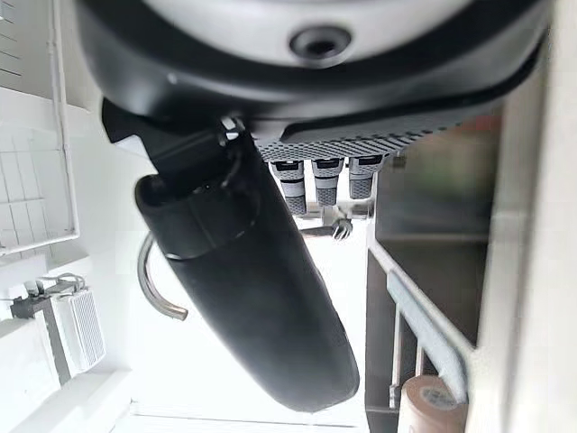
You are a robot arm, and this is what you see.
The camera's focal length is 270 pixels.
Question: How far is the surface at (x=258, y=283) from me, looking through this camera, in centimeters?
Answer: 6.3 centimeters

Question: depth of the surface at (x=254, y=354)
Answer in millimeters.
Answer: 73 millimeters

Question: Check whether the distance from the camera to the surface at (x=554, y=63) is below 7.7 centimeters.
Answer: No

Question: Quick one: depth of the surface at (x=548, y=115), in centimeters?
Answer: 13.3 centimeters

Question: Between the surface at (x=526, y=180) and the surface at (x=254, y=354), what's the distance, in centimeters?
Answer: 16.5 centimeters

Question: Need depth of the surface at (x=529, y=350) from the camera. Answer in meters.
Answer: 0.139 meters

